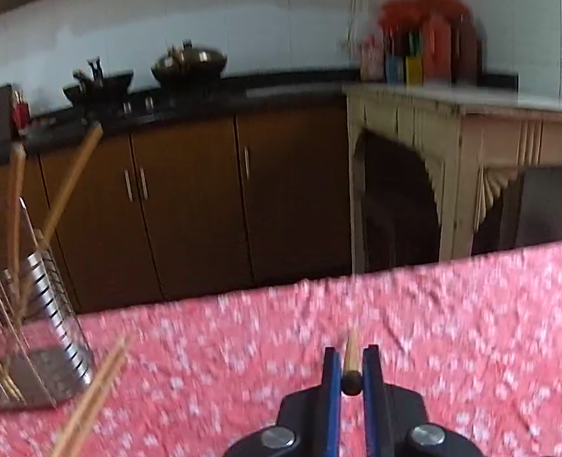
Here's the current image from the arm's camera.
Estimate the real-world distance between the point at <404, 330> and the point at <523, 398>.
0.4 feet
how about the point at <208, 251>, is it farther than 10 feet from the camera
No
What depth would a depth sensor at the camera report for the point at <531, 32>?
4.0 feet
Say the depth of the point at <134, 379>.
1.0 feet
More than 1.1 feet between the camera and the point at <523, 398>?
No
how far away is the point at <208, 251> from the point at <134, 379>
3.9 feet
